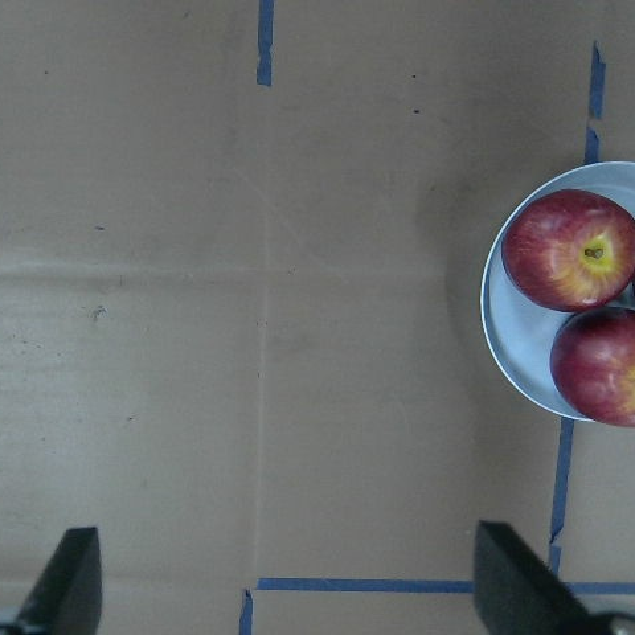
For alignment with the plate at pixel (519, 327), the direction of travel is right.
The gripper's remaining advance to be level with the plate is 0.289 meters.
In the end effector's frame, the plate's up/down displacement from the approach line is 0.023 meters up.
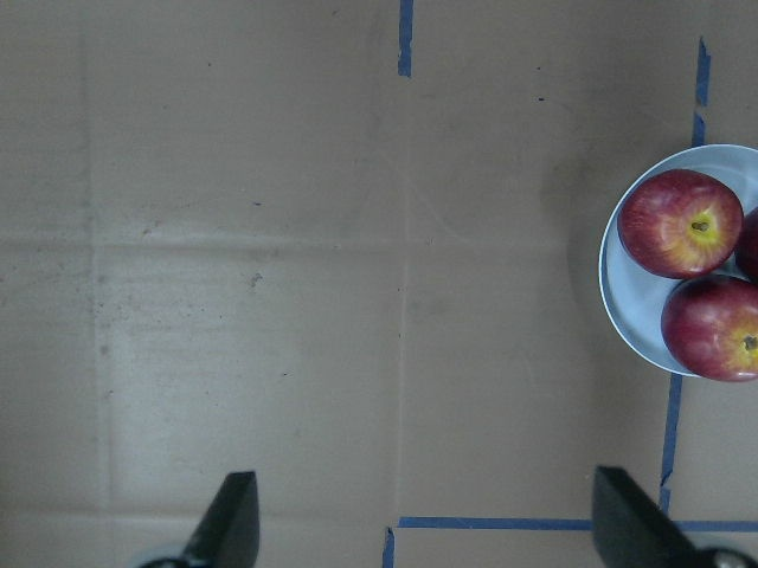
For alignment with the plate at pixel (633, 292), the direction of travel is right.
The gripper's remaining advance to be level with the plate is 0.288 meters.
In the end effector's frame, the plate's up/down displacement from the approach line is 0.023 meters up.
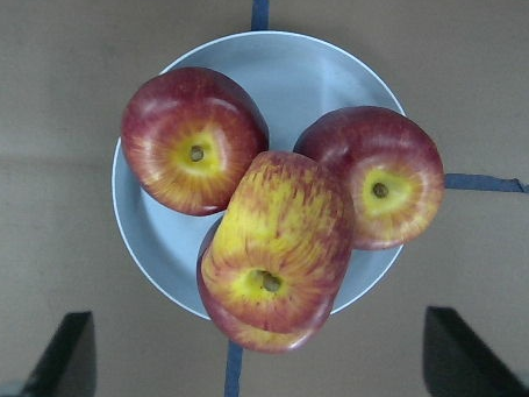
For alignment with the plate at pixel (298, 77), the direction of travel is right.
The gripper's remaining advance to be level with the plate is 0.167 meters.
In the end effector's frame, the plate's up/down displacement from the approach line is 0.071 meters up.
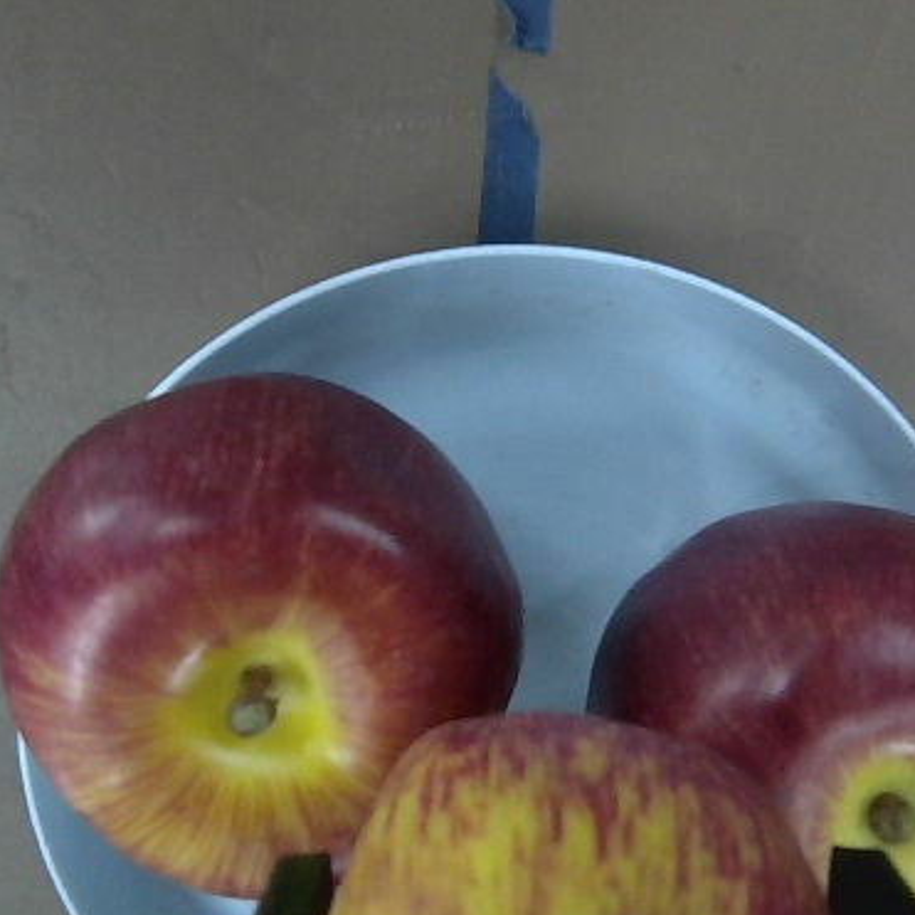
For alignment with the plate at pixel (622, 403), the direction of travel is right.
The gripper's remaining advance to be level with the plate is 0.057 meters.
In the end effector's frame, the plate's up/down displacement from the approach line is 0.069 meters up.
